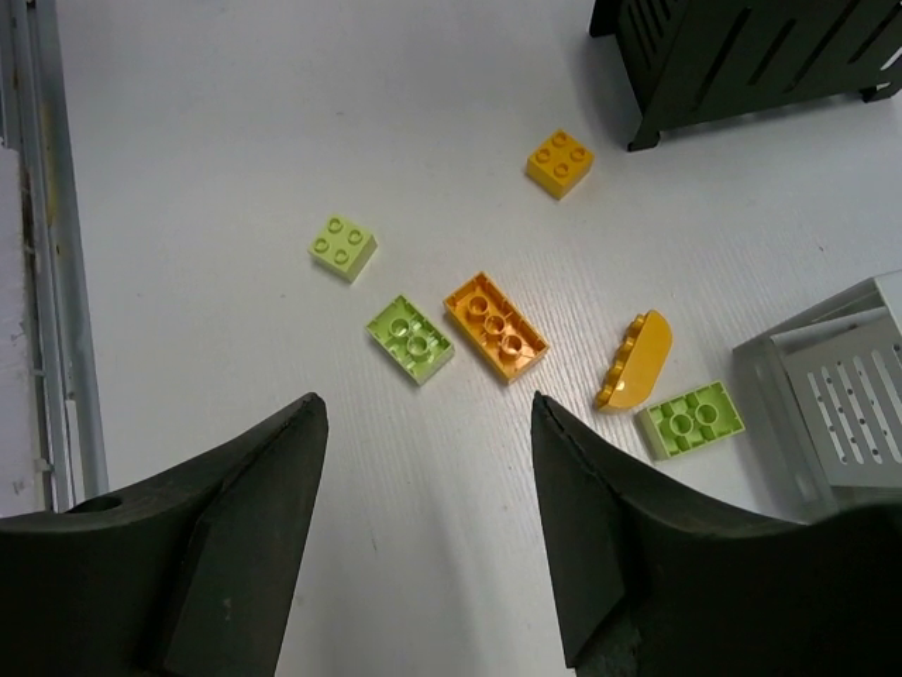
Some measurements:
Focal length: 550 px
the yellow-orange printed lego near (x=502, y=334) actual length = 0.065 metres
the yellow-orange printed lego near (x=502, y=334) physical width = 0.033 metres
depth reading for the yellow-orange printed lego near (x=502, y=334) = 0.336 metres
